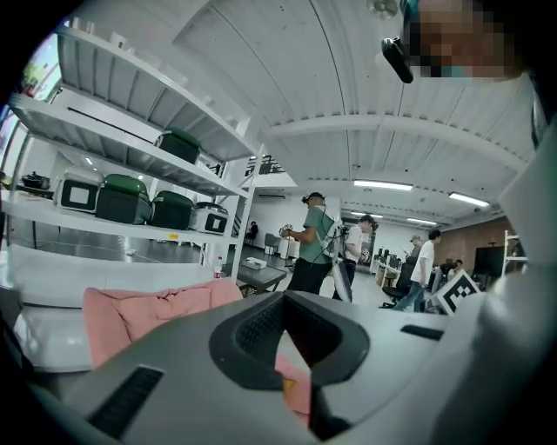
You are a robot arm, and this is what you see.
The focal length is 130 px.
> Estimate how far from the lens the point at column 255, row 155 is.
approximately 115 centimetres
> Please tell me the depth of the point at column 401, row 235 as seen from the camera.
approximately 437 centimetres
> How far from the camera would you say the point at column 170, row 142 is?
approximately 59 centimetres
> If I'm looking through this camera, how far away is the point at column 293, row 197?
approximately 487 centimetres
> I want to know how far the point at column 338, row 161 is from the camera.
approximately 251 centimetres
